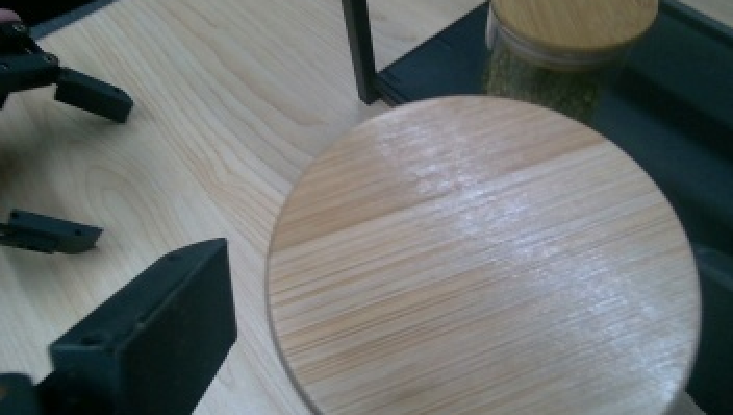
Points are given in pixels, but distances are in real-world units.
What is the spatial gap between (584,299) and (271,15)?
38.8cm

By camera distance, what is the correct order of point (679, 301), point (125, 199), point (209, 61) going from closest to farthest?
point (679, 301)
point (125, 199)
point (209, 61)

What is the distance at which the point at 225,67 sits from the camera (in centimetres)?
37.2

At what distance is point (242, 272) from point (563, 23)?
0.703 ft

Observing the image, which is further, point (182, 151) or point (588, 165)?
point (182, 151)

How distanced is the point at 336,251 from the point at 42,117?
0.373 metres

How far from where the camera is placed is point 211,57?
379 mm

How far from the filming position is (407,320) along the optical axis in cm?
8.3

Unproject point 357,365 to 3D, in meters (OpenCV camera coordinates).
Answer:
(-0.002, 0.028, 0.079)

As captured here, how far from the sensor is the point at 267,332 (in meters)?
0.255

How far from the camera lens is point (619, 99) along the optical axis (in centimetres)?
31.8

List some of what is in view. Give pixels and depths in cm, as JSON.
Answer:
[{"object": "round wooden lid", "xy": [484, 286], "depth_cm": 8.5}]

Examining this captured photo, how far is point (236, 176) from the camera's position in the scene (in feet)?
1.030

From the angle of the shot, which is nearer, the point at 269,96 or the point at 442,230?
the point at 442,230

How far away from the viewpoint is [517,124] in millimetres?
105

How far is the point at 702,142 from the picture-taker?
29.3 centimetres

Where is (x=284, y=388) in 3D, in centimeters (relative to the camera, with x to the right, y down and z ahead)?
(-4.3, 9.6, 23.9)

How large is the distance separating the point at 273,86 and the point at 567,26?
0.765 feet
